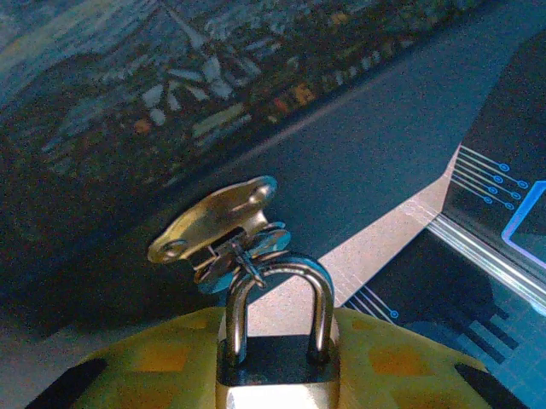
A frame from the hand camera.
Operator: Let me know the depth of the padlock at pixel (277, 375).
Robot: Its depth is about 7.2 centimetres.
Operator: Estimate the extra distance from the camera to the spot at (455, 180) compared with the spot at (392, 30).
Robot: About 66.3 centimetres further away.
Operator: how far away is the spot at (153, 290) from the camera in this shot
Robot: Maybe 7.2 centimetres.
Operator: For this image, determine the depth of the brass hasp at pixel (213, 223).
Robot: It's 6.6 centimetres away.
